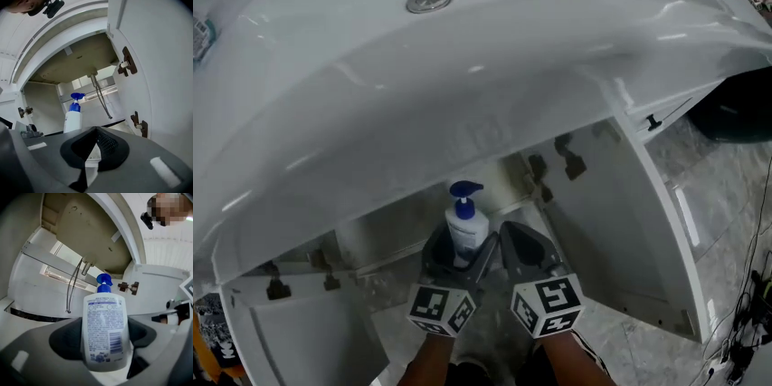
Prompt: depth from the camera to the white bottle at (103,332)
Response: 59 millimeters

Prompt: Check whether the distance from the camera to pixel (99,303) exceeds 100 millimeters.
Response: no

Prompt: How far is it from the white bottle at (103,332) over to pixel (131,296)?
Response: 213 millimeters

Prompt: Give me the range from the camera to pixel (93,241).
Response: 205 millimeters

